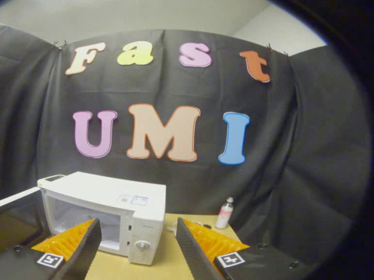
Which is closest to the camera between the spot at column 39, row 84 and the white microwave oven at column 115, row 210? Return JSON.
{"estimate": "white microwave oven at column 115, row 210"}

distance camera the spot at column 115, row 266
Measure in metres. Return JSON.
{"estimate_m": 0.297}

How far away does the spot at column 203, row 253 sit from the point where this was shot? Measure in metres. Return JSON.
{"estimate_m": 0.078}

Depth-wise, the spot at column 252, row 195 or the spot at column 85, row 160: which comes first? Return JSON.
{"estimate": "spot at column 85, row 160"}

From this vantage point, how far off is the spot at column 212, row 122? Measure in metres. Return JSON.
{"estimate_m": 0.862}

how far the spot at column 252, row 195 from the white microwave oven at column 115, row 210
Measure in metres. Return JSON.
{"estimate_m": 0.883}

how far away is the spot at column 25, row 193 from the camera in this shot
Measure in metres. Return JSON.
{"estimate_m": 0.237}

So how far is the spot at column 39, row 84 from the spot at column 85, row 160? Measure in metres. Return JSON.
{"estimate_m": 0.751}

